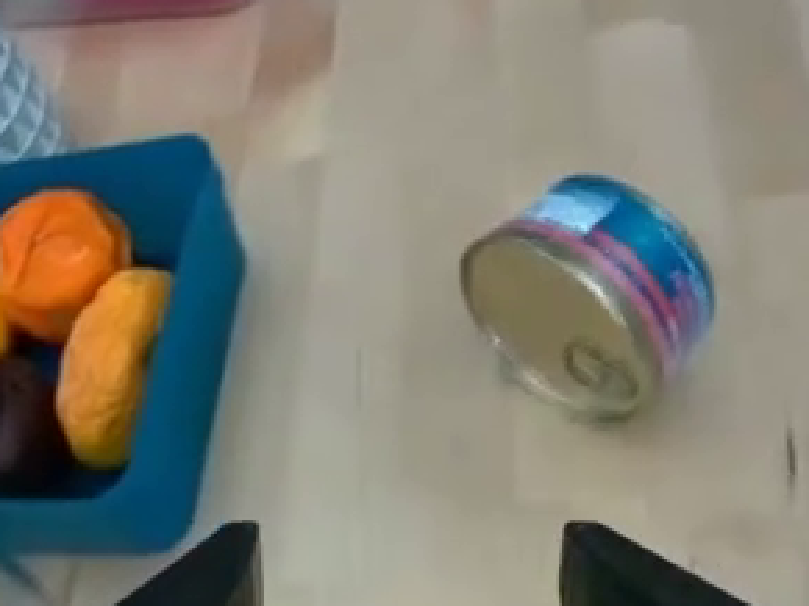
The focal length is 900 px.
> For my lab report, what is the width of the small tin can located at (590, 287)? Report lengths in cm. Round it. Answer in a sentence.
In reality, the small tin can located at (590, 287) is 8 centimeters wide.
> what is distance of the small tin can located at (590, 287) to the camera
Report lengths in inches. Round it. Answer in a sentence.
Relative to the camera, the small tin can located at (590, 287) sits at a depth of 12 inches.
